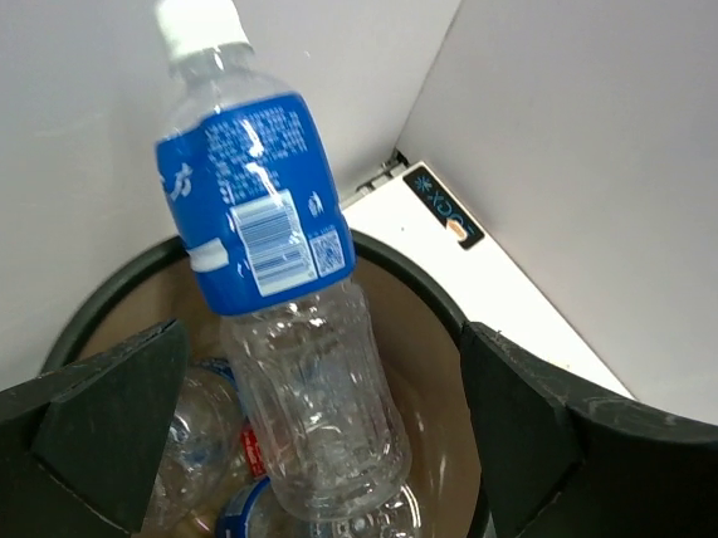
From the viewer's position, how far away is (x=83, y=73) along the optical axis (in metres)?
0.23

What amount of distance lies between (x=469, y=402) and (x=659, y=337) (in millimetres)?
399

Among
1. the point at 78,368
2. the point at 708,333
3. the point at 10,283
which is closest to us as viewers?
the point at 78,368

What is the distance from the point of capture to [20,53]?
19.9 centimetres

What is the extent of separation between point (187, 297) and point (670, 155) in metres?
0.35

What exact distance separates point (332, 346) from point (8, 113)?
0.18 metres

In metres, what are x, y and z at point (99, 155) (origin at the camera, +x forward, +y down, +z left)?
(0.276, -0.065, 0.149)

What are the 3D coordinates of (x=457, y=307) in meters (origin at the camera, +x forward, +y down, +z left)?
(0.238, 0.018, -0.047)

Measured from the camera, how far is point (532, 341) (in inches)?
20.40

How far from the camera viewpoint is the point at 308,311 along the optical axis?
18.5 cm

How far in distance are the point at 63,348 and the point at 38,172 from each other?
12.1cm

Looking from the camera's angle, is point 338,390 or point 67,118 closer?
point 338,390

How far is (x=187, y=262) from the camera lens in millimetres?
225

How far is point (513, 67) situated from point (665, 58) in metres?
0.12

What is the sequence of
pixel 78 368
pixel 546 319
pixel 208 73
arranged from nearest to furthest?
1. pixel 78 368
2. pixel 208 73
3. pixel 546 319

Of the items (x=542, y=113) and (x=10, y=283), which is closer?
(x=10, y=283)

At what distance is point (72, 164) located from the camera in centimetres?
26.7

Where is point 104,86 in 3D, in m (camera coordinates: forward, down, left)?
(0.241, -0.091, 0.127)

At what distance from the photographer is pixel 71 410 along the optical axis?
85mm

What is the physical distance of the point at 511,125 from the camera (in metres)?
0.46

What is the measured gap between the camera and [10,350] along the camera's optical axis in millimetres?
376

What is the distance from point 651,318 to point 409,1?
343 mm

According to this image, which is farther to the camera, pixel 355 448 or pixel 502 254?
pixel 502 254
